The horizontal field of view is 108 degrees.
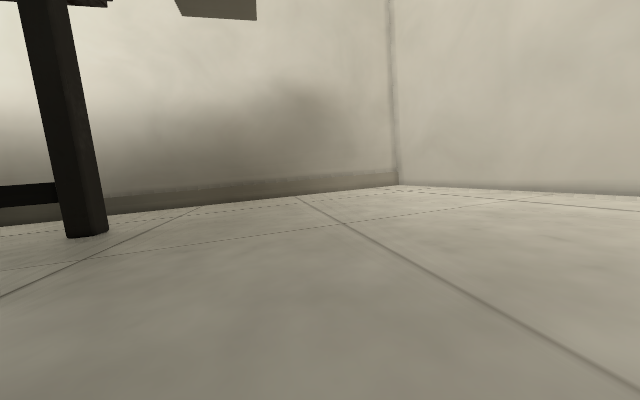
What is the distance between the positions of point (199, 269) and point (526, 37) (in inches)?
44.01

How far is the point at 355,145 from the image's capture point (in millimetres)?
1475

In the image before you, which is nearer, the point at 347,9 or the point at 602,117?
the point at 602,117

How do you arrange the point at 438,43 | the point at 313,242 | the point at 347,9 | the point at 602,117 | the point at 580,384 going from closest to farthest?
the point at 580,384
the point at 313,242
the point at 602,117
the point at 438,43
the point at 347,9

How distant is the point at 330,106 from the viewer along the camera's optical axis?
1.416 m

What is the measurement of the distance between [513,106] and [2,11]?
214.7 cm

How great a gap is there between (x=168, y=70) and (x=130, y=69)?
16.9 centimetres

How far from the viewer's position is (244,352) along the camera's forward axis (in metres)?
0.163

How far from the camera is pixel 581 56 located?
2.069 feet

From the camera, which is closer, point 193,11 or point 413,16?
point 193,11

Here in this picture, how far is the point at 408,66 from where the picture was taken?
1.326 m

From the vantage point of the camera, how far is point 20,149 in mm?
1092

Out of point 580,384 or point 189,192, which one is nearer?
point 580,384

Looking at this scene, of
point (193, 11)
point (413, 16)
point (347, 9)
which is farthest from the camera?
point (347, 9)

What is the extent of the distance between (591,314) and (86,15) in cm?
186.4

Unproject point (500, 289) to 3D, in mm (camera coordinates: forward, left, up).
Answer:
(214, -165, -82)

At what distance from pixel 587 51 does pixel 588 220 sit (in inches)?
21.16

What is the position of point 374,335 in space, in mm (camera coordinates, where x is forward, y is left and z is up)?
(169, -39, -98)

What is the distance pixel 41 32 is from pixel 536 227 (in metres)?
1.163

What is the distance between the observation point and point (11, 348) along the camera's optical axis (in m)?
0.190

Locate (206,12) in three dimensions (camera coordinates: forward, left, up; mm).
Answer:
(887, 430, 710)

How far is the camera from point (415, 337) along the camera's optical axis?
164mm

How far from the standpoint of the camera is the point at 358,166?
149.2 cm
